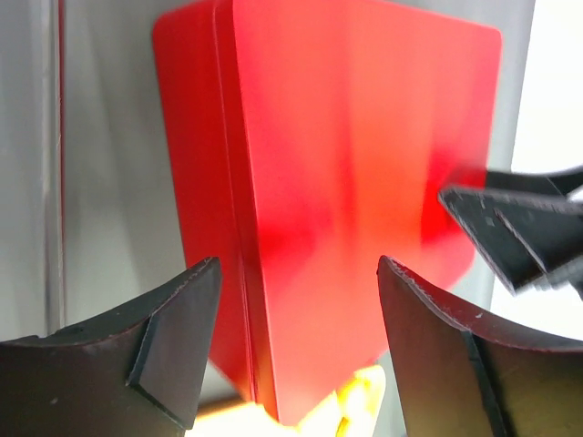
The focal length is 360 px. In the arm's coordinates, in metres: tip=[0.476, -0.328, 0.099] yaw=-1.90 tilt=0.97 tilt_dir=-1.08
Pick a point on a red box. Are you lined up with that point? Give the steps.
Red box: pixel (346, 155)
Spot straight below the gripper: (288, 261)
Gap right in the image ≈ 0.036 m
Gap up in the image ≈ 0.044 m
Image right, in the arm's axes = (cos(yaw), sin(yaw)) = (cos(-1.90), sin(-1.90)) = (-0.323, -0.946)
Image up, in the arm's axes = (-sin(yaw), cos(yaw)) = (0.946, -0.323)
Move = gap right × image right + gap up × image up = 0.036 × (-0.323, -0.946) + 0.044 × (0.946, -0.323) = (0.030, -0.048) m
Goal = tip + move = (0.476, -0.328) + (0.030, -0.048) = (0.506, -0.376) m
Length of the move = √(0.030² + (-0.048)²) = 0.057 m
Lined up (within 0.02 m)? 0.057 ≥ 0.02, so no
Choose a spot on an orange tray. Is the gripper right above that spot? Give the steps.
Orange tray: pixel (360, 410)
Spot straight below the gripper: (288, 261)
Gap right in the image ≈ 0.156 m
Gap up in the image ≈ -0.213 m
Image right, in the arm's axes = (cos(yaw), sin(yaw)) = (cos(-1.90), sin(-1.90)) = (-0.323, -0.946)
Image up, in the arm's axes = (-sin(yaw), cos(yaw)) = (0.946, -0.323)
Move = gap right × image right + gap up × image up = 0.156 × (-0.323, -0.946) + (-0.213) × (0.946, -0.323) = (-0.252, -0.079) m
Goal = tip + move = (0.476, -0.328) + (-0.252, -0.079) = (0.224, -0.407) m
Length of the move = √((-0.252)² + (-0.079)²) = 0.264 m
Lined up (within 0.02 m)? 0.264 ≥ 0.02, so no
